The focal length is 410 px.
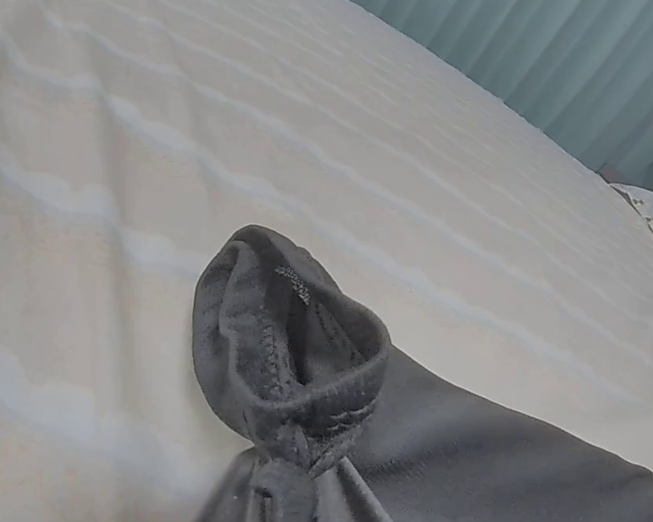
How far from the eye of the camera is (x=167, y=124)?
0.21 metres

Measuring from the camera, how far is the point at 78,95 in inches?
7.32

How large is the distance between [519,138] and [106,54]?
0.84 metres

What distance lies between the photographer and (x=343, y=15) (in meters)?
0.79

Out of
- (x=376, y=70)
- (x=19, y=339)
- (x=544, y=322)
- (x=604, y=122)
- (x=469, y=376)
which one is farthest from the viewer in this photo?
(x=604, y=122)

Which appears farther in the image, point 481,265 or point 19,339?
point 481,265

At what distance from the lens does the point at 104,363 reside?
11.6 cm

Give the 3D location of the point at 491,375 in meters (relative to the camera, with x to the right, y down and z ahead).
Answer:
(0.093, 0.064, 0.221)

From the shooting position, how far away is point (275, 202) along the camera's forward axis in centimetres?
22.2

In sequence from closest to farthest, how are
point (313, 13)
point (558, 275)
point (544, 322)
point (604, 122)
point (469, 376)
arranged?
point (469, 376) < point (544, 322) < point (558, 275) < point (313, 13) < point (604, 122)

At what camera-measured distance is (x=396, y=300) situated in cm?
22.2

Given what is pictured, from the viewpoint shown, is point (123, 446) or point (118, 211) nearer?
point (123, 446)

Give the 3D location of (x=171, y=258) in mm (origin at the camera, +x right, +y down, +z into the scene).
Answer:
(-63, -1, 160)

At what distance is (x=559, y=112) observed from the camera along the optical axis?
1.47 m

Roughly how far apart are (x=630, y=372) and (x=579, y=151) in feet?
5.07

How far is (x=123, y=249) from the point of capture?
0.483 ft

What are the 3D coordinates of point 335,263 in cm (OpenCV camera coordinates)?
(0.5, 0.1, 21.5)

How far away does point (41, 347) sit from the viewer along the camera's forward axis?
4.18 inches

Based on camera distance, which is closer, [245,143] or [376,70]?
[245,143]

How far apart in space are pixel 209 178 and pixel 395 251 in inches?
4.72

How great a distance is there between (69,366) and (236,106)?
21.7cm

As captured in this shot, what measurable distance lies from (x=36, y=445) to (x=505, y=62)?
1704 millimetres

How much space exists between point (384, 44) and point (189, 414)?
83.2cm
